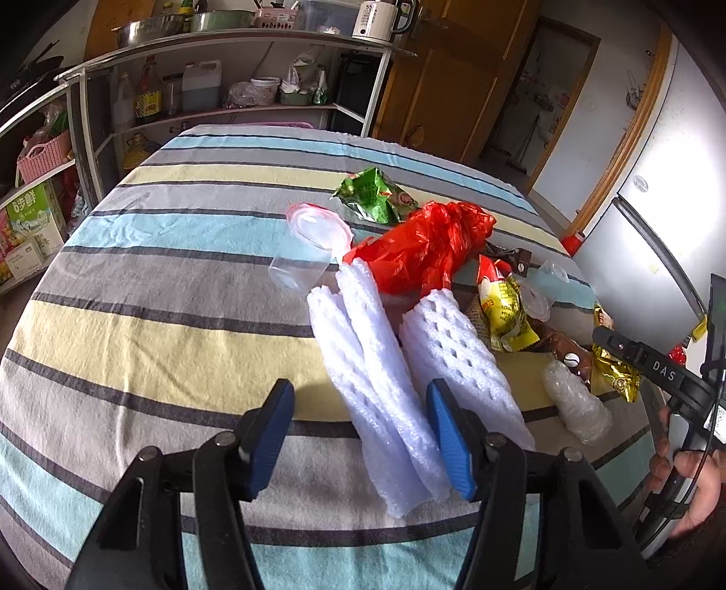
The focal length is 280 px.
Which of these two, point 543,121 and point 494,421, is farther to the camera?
point 543,121

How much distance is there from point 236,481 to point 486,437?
2.99 inches

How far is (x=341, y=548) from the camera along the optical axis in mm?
83

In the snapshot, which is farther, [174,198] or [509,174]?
[509,174]

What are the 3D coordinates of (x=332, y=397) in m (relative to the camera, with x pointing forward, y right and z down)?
(0.127, -0.012, 0.040)

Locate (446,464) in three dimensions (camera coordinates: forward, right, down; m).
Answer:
(0.087, 0.032, 0.055)

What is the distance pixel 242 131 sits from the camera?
316 millimetres

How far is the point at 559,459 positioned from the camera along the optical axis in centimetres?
6.2

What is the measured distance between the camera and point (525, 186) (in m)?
2.162

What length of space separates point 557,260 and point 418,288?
0.256 m

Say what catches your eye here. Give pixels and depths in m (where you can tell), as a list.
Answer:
- white foam net sleeve [358,363]
- bubble-wrap roll [576,404]: 0.132 m
- green wrapper [372,195]: 0.203 m
- brown wrapper [567,359]: 0.162 m
- red plastic bag [427,245]: 0.155 m
- yellow wrapper [504,309]: 0.149 m

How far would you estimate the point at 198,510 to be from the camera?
0.045 meters

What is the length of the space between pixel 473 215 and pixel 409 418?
0.149 meters

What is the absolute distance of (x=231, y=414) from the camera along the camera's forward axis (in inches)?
4.30

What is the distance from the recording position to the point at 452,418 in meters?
0.089

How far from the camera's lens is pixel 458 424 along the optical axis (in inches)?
3.37

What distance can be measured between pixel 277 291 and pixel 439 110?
1396 mm

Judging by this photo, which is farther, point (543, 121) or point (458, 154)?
point (543, 121)
